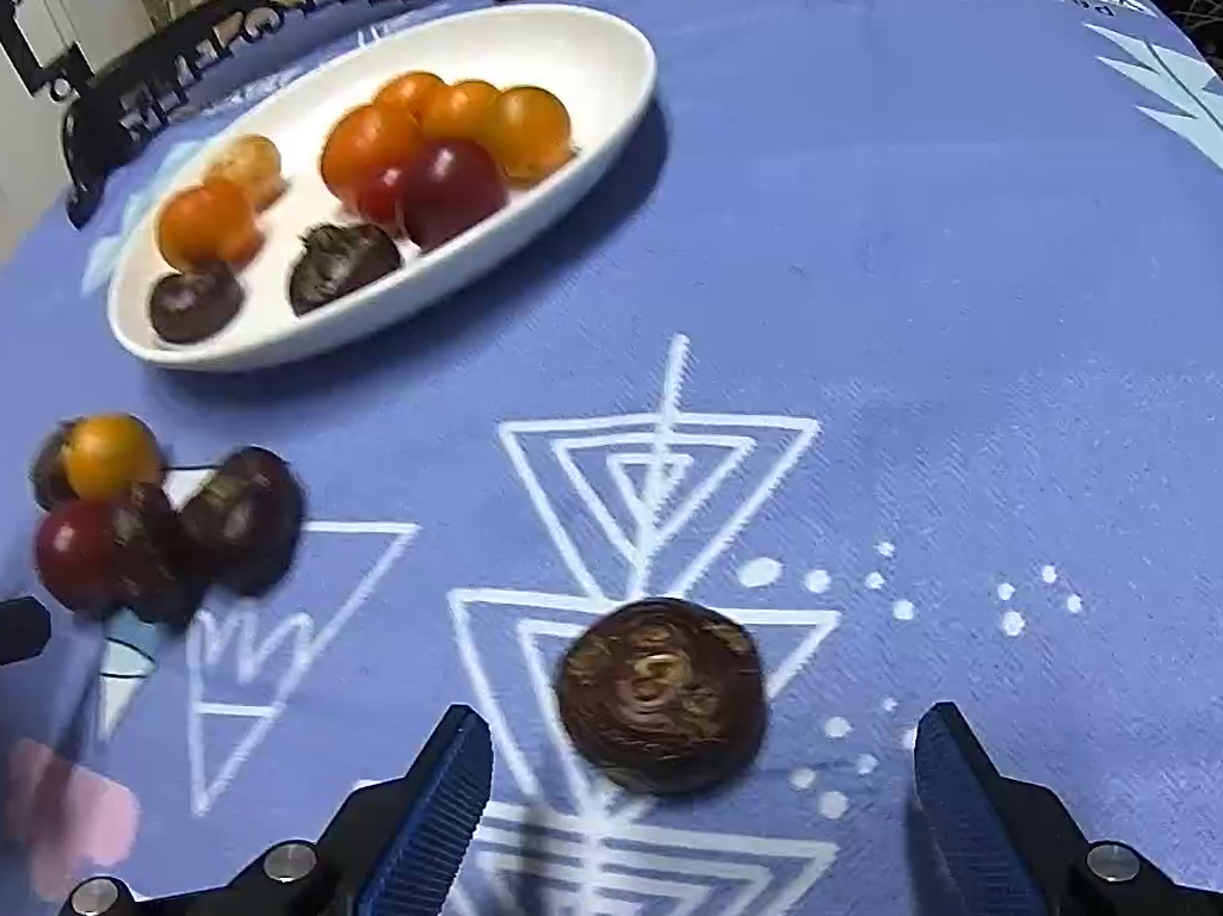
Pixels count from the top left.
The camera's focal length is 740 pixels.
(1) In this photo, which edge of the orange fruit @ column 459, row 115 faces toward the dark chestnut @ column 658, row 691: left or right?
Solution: right
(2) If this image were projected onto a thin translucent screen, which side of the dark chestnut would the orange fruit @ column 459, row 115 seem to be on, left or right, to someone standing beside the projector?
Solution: left
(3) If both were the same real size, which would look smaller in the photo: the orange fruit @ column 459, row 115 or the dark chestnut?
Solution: the orange fruit
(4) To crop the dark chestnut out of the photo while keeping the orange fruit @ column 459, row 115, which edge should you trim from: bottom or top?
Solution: bottom
